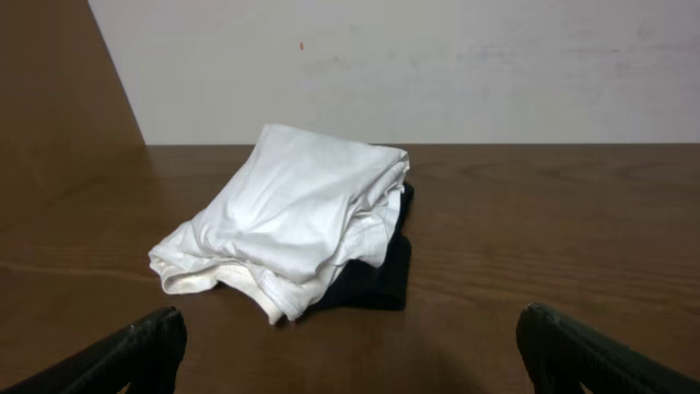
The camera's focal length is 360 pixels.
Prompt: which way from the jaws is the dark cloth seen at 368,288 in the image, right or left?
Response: right

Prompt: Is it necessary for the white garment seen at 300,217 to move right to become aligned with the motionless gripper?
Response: yes

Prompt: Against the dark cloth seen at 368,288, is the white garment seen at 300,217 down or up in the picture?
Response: up

